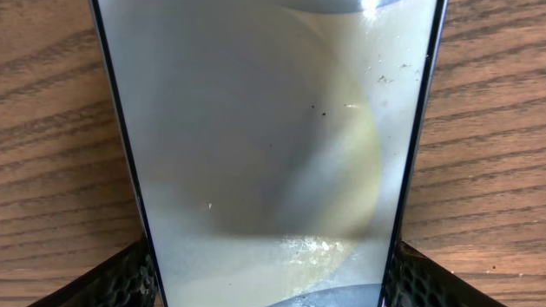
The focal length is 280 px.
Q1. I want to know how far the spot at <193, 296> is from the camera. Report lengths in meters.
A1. 0.094

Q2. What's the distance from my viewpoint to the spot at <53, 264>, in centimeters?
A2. 10.3

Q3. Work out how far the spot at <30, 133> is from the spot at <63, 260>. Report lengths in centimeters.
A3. 4.9

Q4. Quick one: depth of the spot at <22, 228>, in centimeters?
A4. 9.7

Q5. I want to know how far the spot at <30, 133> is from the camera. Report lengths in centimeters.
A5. 8.3

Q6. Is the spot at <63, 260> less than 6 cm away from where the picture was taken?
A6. no

